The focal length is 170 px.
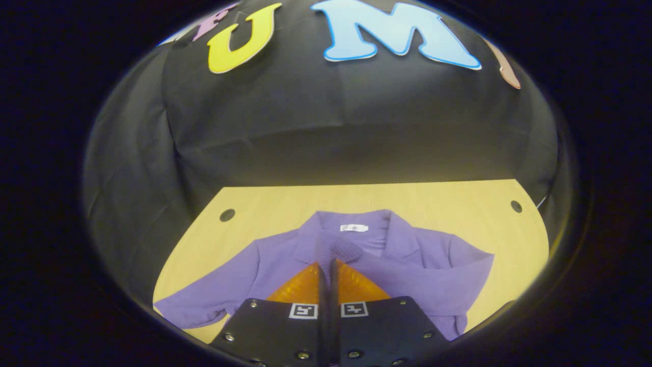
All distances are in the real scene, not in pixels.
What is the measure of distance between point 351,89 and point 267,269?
17.11 inches

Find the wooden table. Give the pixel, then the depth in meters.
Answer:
(438,196), 0.336 meters

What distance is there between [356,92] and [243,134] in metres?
0.337

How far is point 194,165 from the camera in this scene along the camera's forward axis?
0.526 meters

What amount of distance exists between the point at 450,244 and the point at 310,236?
267mm

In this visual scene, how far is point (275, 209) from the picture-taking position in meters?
0.407

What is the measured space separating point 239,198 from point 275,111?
318 millimetres

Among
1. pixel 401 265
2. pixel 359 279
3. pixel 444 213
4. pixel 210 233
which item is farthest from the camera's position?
pixel 210 233

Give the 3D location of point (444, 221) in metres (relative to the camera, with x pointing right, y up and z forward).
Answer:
(0.249, -0.081, 0.273)

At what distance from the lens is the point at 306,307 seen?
0.063m

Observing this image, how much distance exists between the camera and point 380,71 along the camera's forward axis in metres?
0.244

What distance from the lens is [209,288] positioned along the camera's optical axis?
18.1cm

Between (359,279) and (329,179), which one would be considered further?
(329,179)

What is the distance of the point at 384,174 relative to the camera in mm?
404

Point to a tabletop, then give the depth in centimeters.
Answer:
(227,214), 40.8 centimeters

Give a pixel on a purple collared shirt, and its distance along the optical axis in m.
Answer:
[407, 275], 0.183 m

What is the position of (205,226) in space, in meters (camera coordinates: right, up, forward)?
(-0.354, -0.129, 0.369)

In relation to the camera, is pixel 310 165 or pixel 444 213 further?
pixel 310 165

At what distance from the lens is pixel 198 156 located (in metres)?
0.493

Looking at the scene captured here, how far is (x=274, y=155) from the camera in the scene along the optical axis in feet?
1.473
